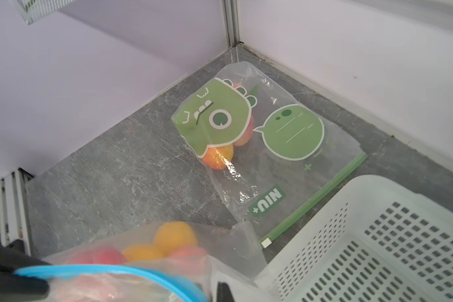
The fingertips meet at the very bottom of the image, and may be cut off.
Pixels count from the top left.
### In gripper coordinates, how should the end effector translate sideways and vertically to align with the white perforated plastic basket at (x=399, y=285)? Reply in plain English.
It's 266 mm right and 181 mm down.

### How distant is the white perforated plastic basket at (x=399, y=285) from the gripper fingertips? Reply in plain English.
Distance from the fingertips to the white perforated plastic basket: 355 mm.

